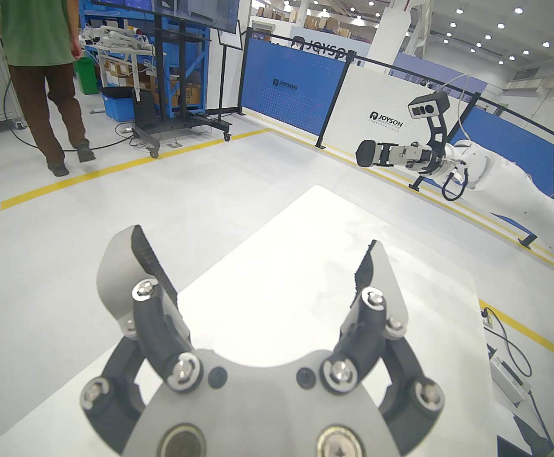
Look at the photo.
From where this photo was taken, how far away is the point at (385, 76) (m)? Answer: The depth is 2.276 m.
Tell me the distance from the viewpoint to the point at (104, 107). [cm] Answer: The camera is 252.3 cm from the point at (104, 107).
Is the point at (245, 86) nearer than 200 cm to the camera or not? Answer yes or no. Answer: no
